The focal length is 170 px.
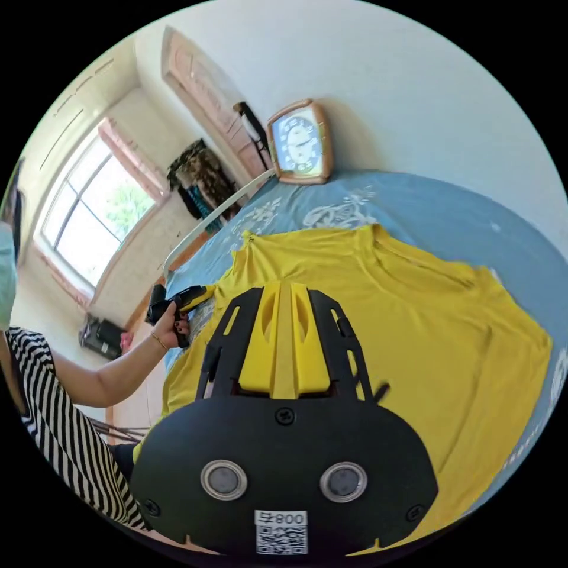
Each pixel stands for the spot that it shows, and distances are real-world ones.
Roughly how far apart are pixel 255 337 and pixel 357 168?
29.63 inches

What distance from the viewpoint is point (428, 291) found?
198 mm

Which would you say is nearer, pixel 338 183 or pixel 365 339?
pixel 365 339

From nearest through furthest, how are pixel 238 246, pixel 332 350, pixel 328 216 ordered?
pixel 332 350, pixel 328 216, pixel 238 246

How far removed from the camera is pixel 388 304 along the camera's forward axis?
225 millimetres

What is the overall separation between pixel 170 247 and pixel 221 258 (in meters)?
2.530

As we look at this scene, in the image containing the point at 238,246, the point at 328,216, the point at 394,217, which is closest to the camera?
the point at 394,217

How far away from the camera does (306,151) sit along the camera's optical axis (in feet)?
1.865

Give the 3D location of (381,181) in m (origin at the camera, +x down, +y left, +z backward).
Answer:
(-0.344, -0.312, -0.419)

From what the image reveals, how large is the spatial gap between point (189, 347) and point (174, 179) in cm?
216.8

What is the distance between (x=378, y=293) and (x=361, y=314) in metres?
0.046

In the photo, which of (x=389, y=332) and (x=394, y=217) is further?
(x=394, y=217)

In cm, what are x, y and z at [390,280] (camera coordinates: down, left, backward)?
(-1.2, -17.3, -24.3)

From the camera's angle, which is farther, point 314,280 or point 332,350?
point 314,280

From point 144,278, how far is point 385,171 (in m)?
3.387

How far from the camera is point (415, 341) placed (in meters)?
0.176

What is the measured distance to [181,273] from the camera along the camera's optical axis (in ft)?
2.313

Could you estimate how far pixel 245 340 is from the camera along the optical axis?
0.075 metres

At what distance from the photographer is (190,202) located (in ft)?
6.001

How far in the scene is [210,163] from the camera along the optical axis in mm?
1499

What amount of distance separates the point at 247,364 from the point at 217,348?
0.057 ft

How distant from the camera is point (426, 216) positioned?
0.271m

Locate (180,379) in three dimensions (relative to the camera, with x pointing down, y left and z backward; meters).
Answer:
(0.217, 0.249, -0.313)
